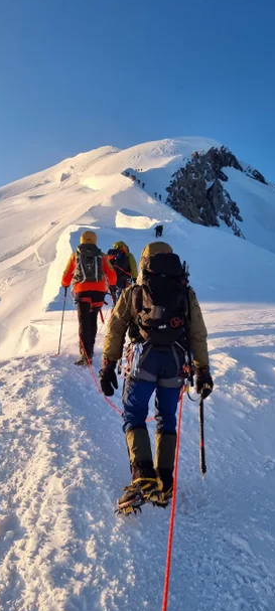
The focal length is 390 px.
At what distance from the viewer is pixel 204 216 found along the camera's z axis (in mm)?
62066

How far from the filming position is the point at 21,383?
5.44 meters

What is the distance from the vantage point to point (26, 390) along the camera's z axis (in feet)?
17.2

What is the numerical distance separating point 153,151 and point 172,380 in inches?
3144

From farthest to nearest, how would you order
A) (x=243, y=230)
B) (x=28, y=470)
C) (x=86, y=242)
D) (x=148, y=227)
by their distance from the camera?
(x=243, y=230), (x=148, y=227), (x=86, y=242), (x=28, y=470)

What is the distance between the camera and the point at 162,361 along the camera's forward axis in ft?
10.8

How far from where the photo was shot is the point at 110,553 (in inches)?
108

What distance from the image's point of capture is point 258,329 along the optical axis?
8.44 metres

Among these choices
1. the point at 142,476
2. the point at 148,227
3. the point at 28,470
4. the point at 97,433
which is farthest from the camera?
the point at 148,227

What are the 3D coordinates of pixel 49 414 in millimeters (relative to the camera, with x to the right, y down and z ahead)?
(-1020, 1263, 4589)

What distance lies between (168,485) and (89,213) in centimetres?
2740

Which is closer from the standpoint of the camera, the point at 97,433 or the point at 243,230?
the point at 97,433

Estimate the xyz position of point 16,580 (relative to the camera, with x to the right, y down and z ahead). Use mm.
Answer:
(-788, 1792, 2585)

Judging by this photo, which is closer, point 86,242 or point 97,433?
point 97,433

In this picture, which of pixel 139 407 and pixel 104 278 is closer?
pixel 139 407

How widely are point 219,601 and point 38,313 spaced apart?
12.0 meters

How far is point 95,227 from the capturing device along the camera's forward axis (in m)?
18.6

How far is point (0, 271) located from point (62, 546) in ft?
74.2

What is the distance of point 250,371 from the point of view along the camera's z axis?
5.93 m

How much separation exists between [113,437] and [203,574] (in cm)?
181

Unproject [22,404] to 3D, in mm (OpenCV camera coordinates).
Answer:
(-1406, 1206, 4826)

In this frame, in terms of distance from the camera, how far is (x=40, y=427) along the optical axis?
4296 mm

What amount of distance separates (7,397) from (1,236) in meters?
32.8
